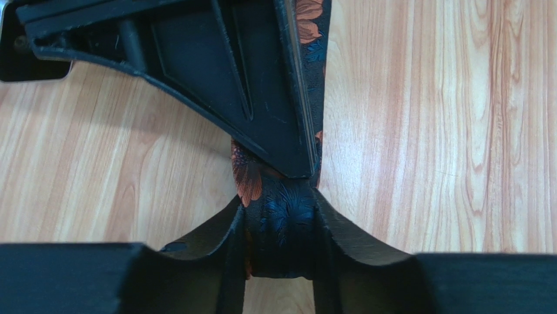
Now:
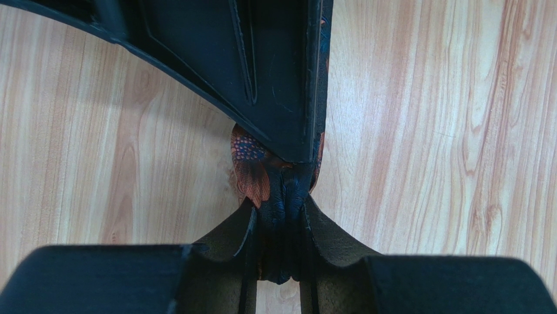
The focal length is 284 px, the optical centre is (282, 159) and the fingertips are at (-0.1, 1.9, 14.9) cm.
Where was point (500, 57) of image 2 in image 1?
[493, 99]
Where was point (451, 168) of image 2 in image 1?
[457, 207]
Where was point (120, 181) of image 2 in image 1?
[118, 220]
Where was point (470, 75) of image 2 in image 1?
[466, 115]
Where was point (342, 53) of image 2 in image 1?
[339, 96]
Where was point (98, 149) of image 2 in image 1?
[99, 188]
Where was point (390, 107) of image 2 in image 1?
[388, 147]
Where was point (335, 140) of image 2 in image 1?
[335, 179]
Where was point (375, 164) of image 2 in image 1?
[377, 203]
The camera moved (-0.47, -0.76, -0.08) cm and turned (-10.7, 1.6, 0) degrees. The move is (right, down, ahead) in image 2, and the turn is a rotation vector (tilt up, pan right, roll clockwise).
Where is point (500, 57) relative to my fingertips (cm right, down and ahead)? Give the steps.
In image 1: (493, 99)
Lens distortion: small
Corrected for the turn = (493, 99) rotated by (10.7, -1.6, 0) degrees = (493, 43)
Disparity in y = 43 - 57 = -14 px
Pixels from centre = 43 - 159 = -116 px
Depth = (focal length × move down - pixels from centre × move ahead) / disparity = (284 × (-0.76) - (-116) × (-0.08)) / (-14) = (-215.84 - 9.28) / (-14) = -225.12 / (-14) = 16.1 cm
Right of the camera ≈ 12.6 cm
Down from the camera ≈ -5.9 cm
Offset = (right, down, depth) - fingertips = (12.6, -5.9, 16.1) - (-0.1, 1.9, 14.9) = (12.7, -7.8, 1.2) cm
Would closing now pinch that exact spot? no
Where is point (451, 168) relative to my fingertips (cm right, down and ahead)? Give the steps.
In image 1: (457, 207)
Lens distortion: small, but the point shifts too little to triangulate reliably
Depth ≈ 16.0 cm
Right of the camera ≈ 9.7 cm
Down from the camera ≈ 0.5 cm
Offset = (right, down, depth) - fingertips = (9.7, 0.5, 16.0) - (-0.1, 1.9, 14.9) = (9.8, -1.4, 1.1) cm
Would closing now pinch that exact spot? no
